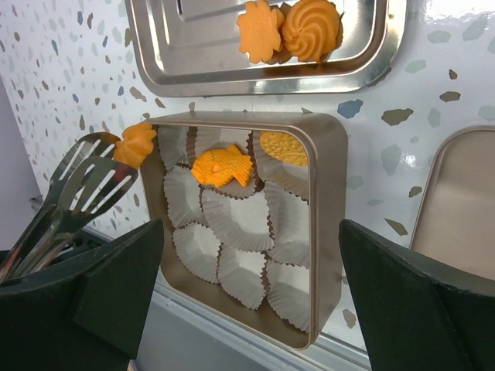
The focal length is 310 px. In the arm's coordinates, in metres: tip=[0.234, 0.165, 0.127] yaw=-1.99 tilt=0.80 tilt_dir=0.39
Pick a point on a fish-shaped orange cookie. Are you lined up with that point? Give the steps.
Fish-shaped orange cookie: at (219, 165)
Going straight down, the gripper lands at: (310, 190)
Gap right in the picture: about -0.101 m
Gap up in the picture: about -0.007 m, ignoring height (the point only appears above the landing spot because of the viewpoint)
Picture right, in the arm's axes = (cos(yaw), sin(yaw)) = (cos(-1.99), sin(-1.99)) = (-0.407, -0.913)
Picture up, in the arm's axes = (-sin(yaw), cos(yaw)) = (0.913, -0.407)
Move = gap right * picture right + gap up * picture up = -0.101 * (-0.407, -0.913) + (-0.007) * (0.913, -0.407) = (0.035, 0.095) m
New position = tip + move = (0.234, 0.165) + (0.035, 0.095) = (0.269, 0.260) m
Length of the move = sqrt(0.035^2 + 0.095^2) = 0.101 m
Lined up (within 0.02 m)? 0.101 >= 0.02, so no
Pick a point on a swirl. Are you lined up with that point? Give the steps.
Swirl: at (310, 30)
Going straight down, the gripper lands at: (310, 190)
Gap right in the picture: about -0.024 m
Gap up in the picture: about 0.099 m
Picture right, in the arm's axes = (cos(yaw), sin(yaw)) = (cos(-1.99), sin(-1.99)) = (-0.407, -0.913)
Picture up, in the arm's axes = (-sin(yaw), cos(yaw)) = (0.913, -0.407)
Move = gap right * picture right + gap up * picture up = -0.024 * (-0.407, -0.913) + 0.099 * (0.913, -0.407) = (0.100, -0.018) m
New position = tip + move = (0.234, 0.165) + (0.100, -0.018) = (0.334, 0.147) m
Length of the move = sqrt(0.100^2 + (-0.018)^2) = 0.102 m
Lined up (within 0.02 m)? 0.102 >= 0.02, so no
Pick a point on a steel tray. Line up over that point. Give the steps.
Steel tray: at (186, 39)
Going straight down, the gripper lands at: (310, 190)
Gap right in the picture: about -0.157 m
Gap up in the picture: about 0.103 m
Picture right, in the arm's axes = (cos(yaw), sin(yaw)) = (cos(-1.99), sin(-1.99)) = (-0.407, -0.913)
Picture up, in the arm's axes = (-sin(yaw), cos(yaw)) = (0.913, -0.407)
Move = gap right * picture right + gap up * picture up = -0.157 * (-0.407, -0.913) + 0.103 * (0.913, -0.407) = (0.158, 0.101) m
New position = tip + move = (0.234, 0.165) + (0.158, 0.101) = (0.392, 0.266) m
Length of the move = sqrt(0.158^2 + 0.101^2) = 0.188 m
Lined up already (within 0.02 m)? 0.188 >= 0.02, so no
